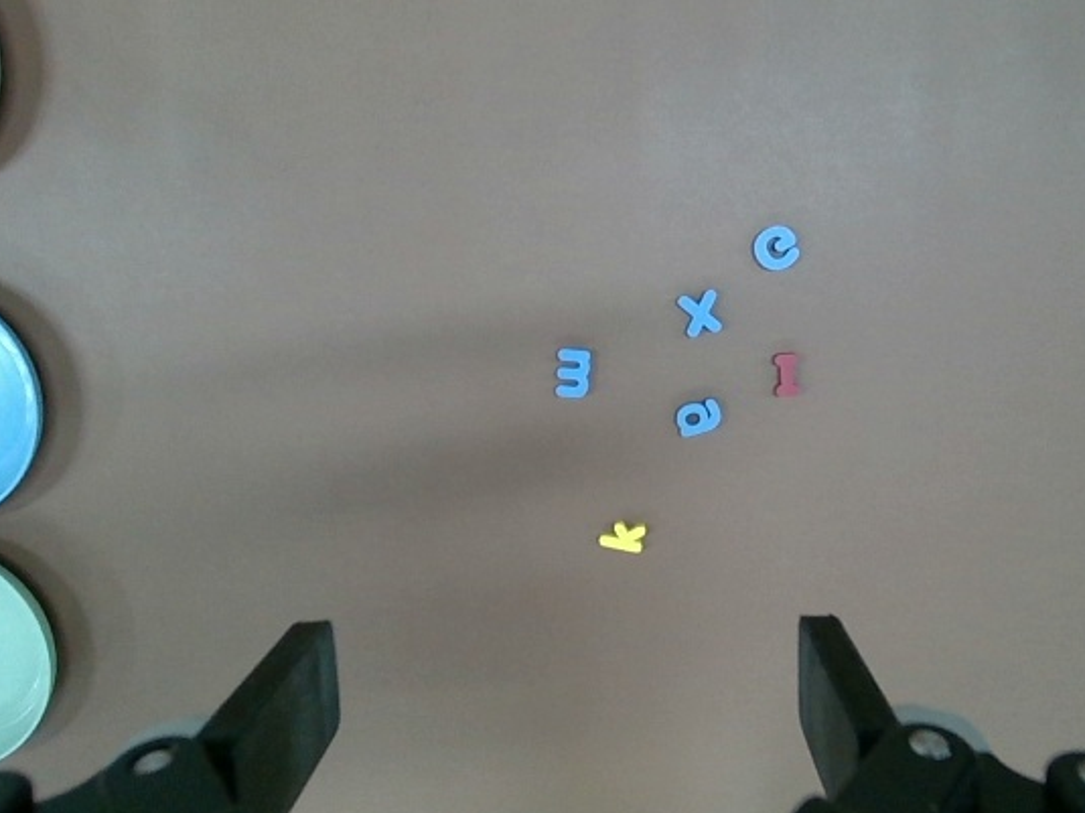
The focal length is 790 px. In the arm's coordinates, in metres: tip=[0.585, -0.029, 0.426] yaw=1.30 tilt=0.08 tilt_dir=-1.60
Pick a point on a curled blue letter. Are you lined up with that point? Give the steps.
Curled blue letter: pixel (700, 416)
Spot straight below the gripper: (642, 346)
Offset right in the picture ≈ 0.043 m
Offset up in the picture ≈ -0.053 m
Picture right, in the arm's axes = (cos(yaw), sin(yaw)) = (cos(1.30), sin(1.30)) = (0.267, 0.964)
Picture up, in the arm's axes = (-sin(yaw), cos(yaw)) = (-0.964, 0.267)
Move = offset right × picture right + offset up × picture up = 0.043 × (0.267, 0.964) + (-0.053) × (-0.964, 0.267) = (0.063, 0.027) m
Goal = tip + move = (0.585, -0.029) + (0.063, 0.027) = (0.648, -0.002) m
Length of the move = √(0.063² + 0.027²) = 0.069 m
Lined up (within 0.02 m)? 0.069 ≥ 0.02, so no
